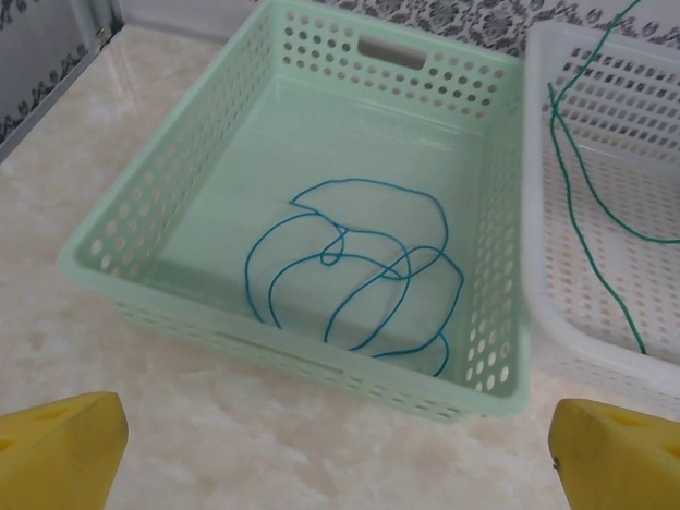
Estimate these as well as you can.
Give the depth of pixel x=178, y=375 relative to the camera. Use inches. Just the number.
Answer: 10.8
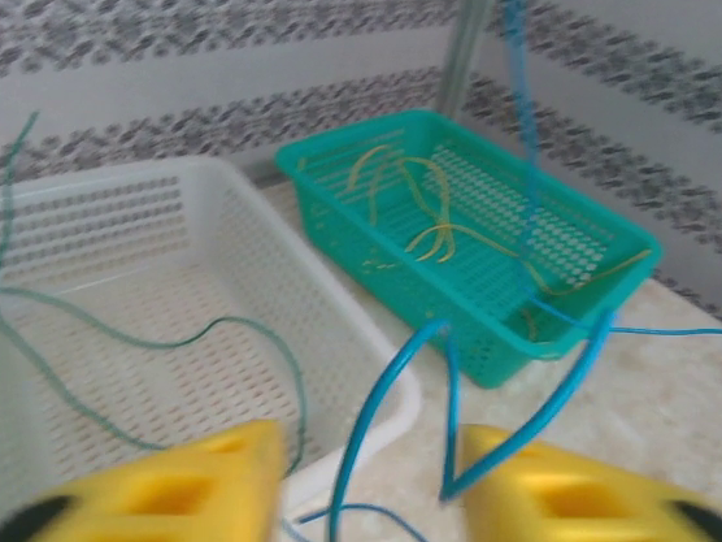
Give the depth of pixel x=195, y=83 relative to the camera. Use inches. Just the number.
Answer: 22.2
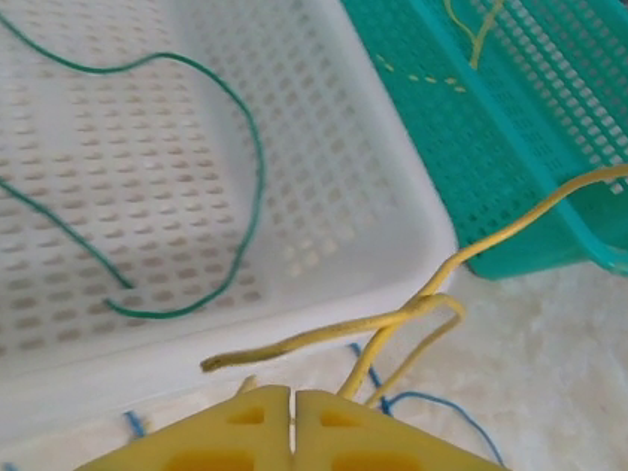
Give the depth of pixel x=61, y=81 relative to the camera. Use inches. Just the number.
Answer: 12.6
